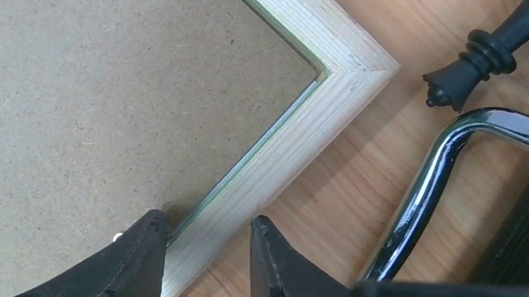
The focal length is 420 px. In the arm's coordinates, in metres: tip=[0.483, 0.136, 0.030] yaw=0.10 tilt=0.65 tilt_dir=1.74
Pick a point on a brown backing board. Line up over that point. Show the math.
Brown backing board: pixel (52, 82)
Spot straight below the gripper: (202, 223)
Offset right in the picture ≈ -0.053 m
Offset up in the picture ≈ 0.050 m
Picture right, in the arm's axes = (cos(yaw), sin(yaw)) = (cos(0.10), sin(0.10)) = (0.995, 0.100)
Picture up, in the arm's axes = (-sin(yaw), cos(yaw)) = (-0.100, 0.995)
Move = offset right × picture right + offset up × picture up = -0.053 × (0.995, 0.100) + 0.050 × (-0.100, 0.995) = (-0.058, 0.044) m
New position = tip + move = (0.483, 0.136) + (-0.058, 0.044) = (0.425, 0.180) m
Length of the move = √((-0.058)² + 0.044²) = 0.073 m
Lined up before moving (within 0.02 m)? 0.073 ≥ 0.02, so no
